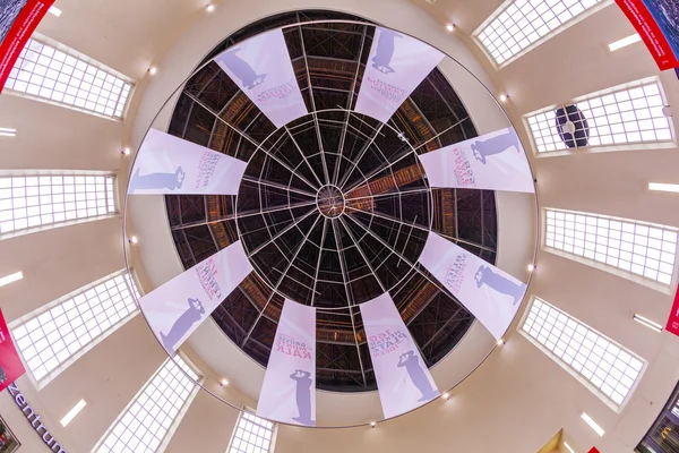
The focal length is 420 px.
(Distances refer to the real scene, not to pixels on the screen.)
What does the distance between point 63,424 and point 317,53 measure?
19.7 meters

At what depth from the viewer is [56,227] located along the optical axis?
53.6ft

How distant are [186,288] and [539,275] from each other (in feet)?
50.3

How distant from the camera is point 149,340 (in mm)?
19359

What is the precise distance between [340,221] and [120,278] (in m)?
11.4

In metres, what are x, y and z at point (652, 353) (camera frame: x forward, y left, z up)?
(15.09, -11.18, -4.55)

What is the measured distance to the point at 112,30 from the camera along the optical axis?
15.5 metres

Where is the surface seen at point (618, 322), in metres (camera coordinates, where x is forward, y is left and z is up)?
(16.05, -10.60, -3.63)

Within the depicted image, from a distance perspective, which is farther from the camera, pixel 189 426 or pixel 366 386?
pixel 366 386

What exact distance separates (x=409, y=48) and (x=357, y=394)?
16826 mm

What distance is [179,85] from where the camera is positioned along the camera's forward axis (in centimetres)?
1639

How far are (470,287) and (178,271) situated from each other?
14.0m

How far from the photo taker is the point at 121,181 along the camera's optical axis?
18.3 m

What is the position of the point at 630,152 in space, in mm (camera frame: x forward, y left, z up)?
(14570, -10051, 2557)

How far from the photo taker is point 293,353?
60.6 feet

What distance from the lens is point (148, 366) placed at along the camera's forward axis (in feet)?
63.0

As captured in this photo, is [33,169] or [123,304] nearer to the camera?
[33,169]

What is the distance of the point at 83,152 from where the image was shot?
54.8 ft

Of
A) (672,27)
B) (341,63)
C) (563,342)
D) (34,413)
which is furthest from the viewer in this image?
(341,63)

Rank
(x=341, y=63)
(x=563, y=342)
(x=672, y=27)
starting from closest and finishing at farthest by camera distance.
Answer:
(x=672, y=27), (x=563, y=342), (x=341, y=63)

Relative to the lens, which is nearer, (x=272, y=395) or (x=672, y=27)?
(x=672, y=27)

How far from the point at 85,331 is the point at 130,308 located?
2169mm

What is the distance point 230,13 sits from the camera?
56.3ft
